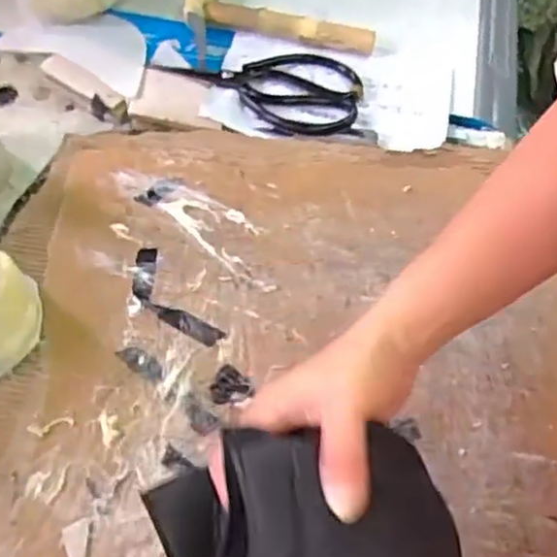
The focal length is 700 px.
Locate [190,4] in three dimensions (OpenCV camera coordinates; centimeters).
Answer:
(-8.3, -26.0, 65.0)

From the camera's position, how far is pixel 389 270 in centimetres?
50.7

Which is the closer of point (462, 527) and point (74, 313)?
point (462, 527)

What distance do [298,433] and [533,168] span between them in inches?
6.97

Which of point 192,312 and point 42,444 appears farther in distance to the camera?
point 192,312

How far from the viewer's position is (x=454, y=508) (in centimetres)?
42.6

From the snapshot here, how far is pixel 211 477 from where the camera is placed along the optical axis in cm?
36.7

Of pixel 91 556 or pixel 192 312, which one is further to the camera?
pixel 192 312

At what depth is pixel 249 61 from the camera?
0.64 meters

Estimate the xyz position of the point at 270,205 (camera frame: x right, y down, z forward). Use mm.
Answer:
(-6, -56, 533)

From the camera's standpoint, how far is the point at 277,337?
47.5cm

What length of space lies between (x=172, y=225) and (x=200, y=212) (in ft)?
0.08

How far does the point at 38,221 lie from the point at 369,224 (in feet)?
0.81

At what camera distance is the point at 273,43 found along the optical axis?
65.2 cm

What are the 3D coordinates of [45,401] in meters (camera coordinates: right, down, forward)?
(-0.145, 0.076, 0.441)

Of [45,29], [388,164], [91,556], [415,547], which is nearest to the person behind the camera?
[415,547]

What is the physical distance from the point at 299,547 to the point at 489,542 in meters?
0.17

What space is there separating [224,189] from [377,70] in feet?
0.70

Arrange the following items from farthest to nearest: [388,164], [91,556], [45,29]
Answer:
[45,29]
[388,164]
[91,556]

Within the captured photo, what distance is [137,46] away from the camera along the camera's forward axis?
642mm

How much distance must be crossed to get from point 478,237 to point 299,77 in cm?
33.0

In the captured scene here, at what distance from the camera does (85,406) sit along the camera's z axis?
1.447ft

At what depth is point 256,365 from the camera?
46.2 cm
